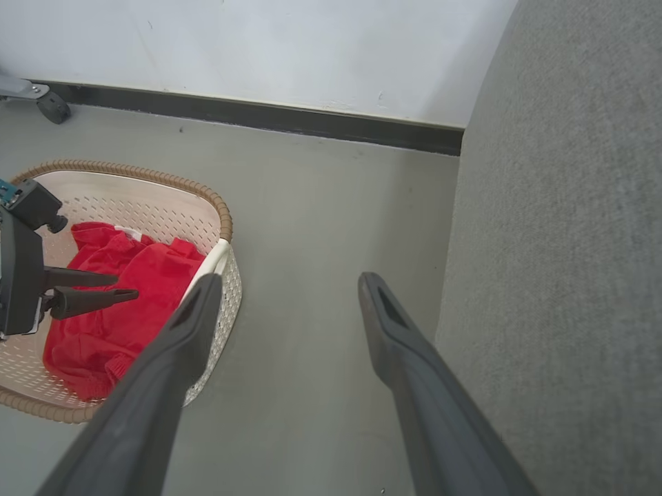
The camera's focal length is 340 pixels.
<question>Seen from the camera, which is farther off, the seat @ (605, 242) or the grey floor @ (302, 207)?</question>
<answer>My answer is the grey floor.</answer>
<question>Seen from the camera, which is farther off, the surface at (336, 410) or the surface at (393, 240)?</question>
<answer>My answer is the surface at (393, 240).</answer>
<question>Seen from the camera, which is farther off, the surface at (437, 176) or the surface at (176, 472)?</question>
<answer>My answer is the surface at (437, 176).</answer>
